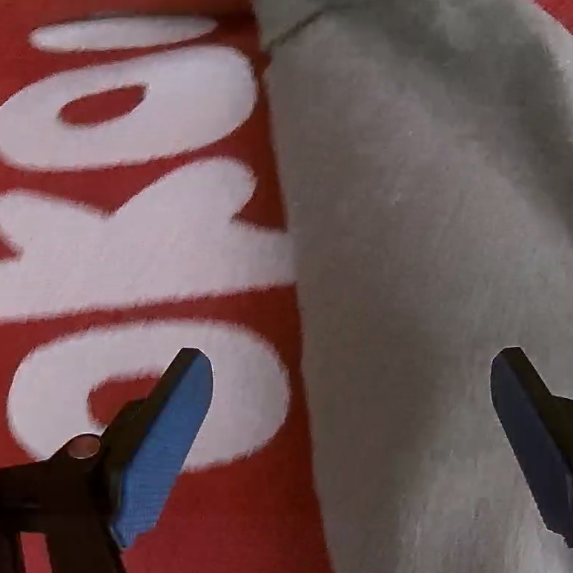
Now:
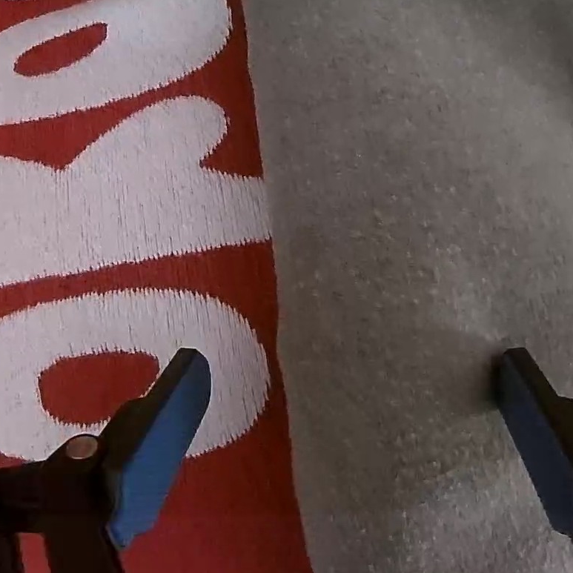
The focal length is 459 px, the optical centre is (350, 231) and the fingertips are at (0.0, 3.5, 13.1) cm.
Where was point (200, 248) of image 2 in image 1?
[233, 290]
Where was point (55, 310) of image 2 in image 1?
[103, 338]
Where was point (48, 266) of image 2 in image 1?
[96, 299]
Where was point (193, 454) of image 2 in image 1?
[208, 463]
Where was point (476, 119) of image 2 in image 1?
[458, 181]
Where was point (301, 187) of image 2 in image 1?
[316, 238]
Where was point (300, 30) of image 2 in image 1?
[315, 106]
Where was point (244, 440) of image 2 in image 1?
[263, 452]
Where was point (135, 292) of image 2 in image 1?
[177, 325]
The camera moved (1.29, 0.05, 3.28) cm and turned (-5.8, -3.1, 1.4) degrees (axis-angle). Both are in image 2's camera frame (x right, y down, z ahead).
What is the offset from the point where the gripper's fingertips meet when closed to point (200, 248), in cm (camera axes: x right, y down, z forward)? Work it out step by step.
In image 1: (233, 290)
Lens distortion: small
With the camera's turn undone = (233, 290) rotated by (5.8, 3.1, -1.4) degrees = (261, 245)
Disparity in x = 261 - 200 = 61 px
Pixels from centre = 261 - 350 = -89 px
Depth = (focal length * move right - pixels from centre * move ahead) / disparity = (459 * 1.29 - (-89) * 3.28) / 61 = (592.11 - (-291.92)) / 61 = 884.03 / 61 = 14.5 cm
Right of the camera: about -4.9 cm
Down from the camera: about 0.6 cm
Offset = (right, down, depth) - fingertips = (-4.9, 0.6, 14.5) - (0.0, 3.5, 13.1) = (-4.9, -2.9, 1.4) cm
Would closing now pinch that exact spot? no
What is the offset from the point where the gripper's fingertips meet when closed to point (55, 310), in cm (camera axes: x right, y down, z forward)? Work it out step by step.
In image 1: (103, 338)
Lens distortion: too large to triangulate
Depth: about 12.5 cm
Right of the camera: about -9.6 cm
Down from the camera: about 2.6 cm
Offset = (right, down, depth) - fingertips = (-9.6, 2.6, 12.5) - (0.0, 3.5, 13.1) = (-9.6, -0.9, -0.6) cm
Would closing now pinch that exact spot? no
